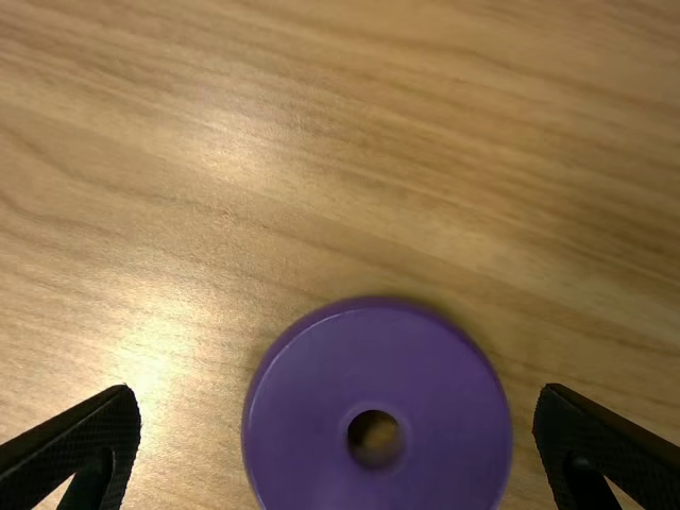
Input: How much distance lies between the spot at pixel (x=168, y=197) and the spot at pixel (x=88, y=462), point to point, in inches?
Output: 3.4 inches
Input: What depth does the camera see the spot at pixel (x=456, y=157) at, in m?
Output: 0.137 meters
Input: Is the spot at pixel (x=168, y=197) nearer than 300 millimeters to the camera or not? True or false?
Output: true
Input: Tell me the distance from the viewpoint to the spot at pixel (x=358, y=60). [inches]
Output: 5.6 inches
